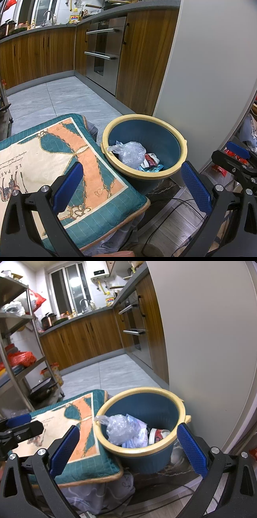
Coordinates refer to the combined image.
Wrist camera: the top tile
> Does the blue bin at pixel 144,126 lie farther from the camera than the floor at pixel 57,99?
no
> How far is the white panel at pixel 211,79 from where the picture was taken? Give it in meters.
~0.279m
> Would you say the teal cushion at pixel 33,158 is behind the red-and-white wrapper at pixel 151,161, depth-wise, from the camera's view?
no
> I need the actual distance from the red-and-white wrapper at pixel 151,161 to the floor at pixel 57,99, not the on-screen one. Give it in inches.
~40.3in
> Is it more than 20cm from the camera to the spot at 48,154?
yes
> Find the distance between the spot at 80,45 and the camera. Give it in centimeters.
~110.8cm
